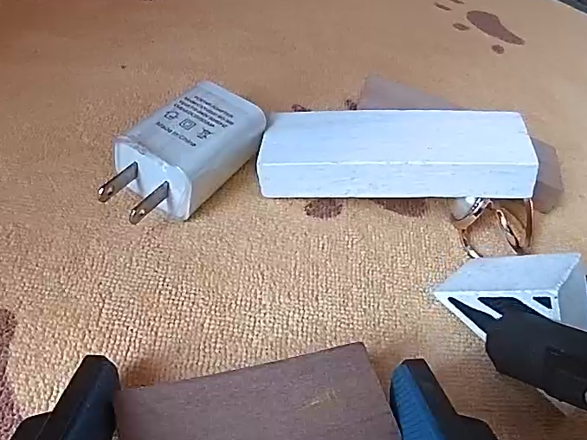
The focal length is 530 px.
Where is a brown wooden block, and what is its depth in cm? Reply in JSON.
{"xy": [296, 419], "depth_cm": 10.9}
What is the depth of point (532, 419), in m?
0.136
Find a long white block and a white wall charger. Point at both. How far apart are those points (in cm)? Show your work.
Long white block: pixel (359, 153), depth ≈ 16.4 cm
White wall charger: pixel (186, 150), depth ≈ 15.5 cm
Gap in the image plane ≈ 5.3 cm
Depth gap = 16.4 − 15.5 = 0.9 cm
Total distance = √(gap in the image plane² + depth gap²) = √(5.3² + 0.9²) = 5.4 cm
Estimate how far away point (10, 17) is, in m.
0.232
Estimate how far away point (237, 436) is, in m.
0.106
